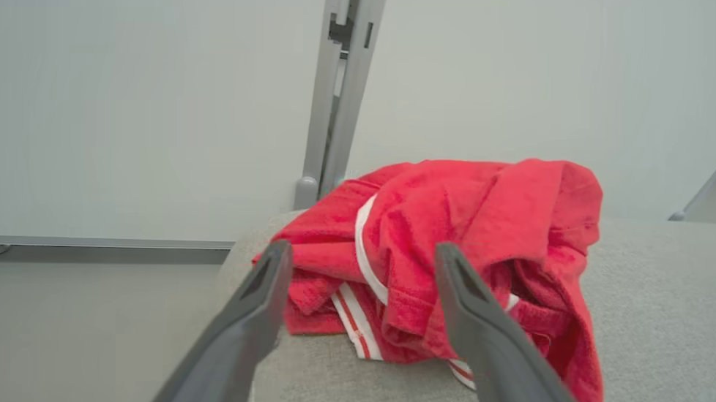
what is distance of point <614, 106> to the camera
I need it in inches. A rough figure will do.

Maybe 29in.

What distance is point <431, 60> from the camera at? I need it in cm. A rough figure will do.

Estimated at 61cm.

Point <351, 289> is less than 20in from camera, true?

yep

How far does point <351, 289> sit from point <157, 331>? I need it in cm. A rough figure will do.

Around 53cm.

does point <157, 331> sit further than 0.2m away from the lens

yep

